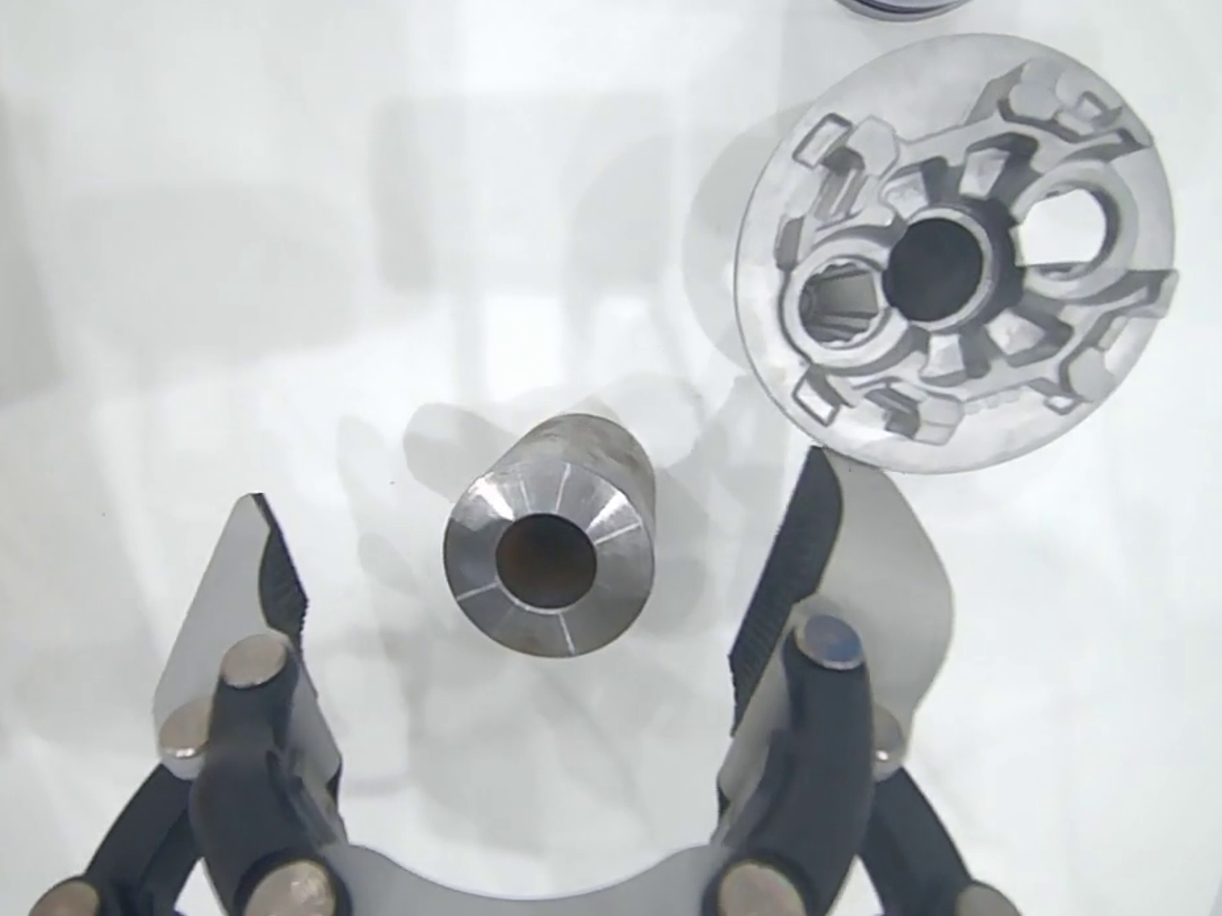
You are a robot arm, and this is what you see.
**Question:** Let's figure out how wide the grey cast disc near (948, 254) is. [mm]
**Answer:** 58 mm

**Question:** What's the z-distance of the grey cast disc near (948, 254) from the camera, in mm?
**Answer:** 89 mm

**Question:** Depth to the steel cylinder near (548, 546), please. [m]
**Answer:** 0.115 m

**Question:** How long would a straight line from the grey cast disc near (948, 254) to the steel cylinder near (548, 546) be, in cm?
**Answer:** 7.8 cm

